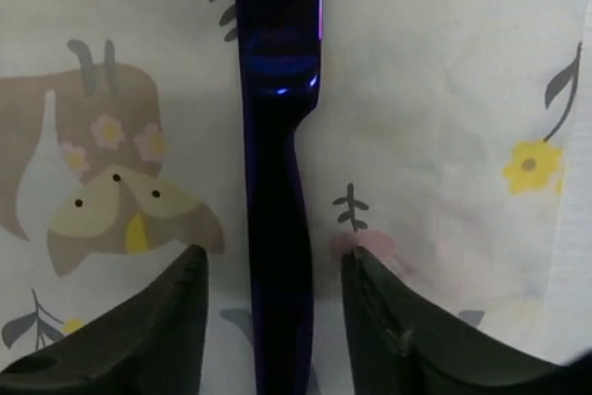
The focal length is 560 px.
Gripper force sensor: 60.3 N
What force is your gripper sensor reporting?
My gripper force sensor is reporting 60.3 N.
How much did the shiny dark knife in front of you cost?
I can't tell.
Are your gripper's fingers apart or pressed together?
They are apart.
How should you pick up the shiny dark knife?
Grip it firmly by the handle and keep the blade pointed away from people.
